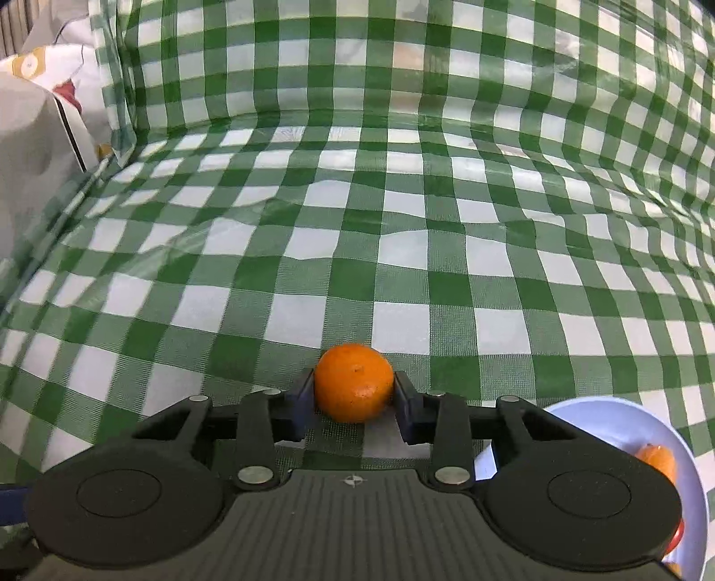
Input: Is pixel 427,301 further away from the camera than pixel 581,220?
A) No B) Yes
Output: A)
Input: Tell me the distance between pixel 427,301 and pixel 581,220.
A) 3.9 centimeters B) 18.4 centimeters C) 8.5 centimeters
Output: B)
Input: Estimate, in the real 3D scene, the distance from pixel 540,221 to pixel 311,18.
A) 17.5 centimeters B) 30.5 centimeters
Output: B)
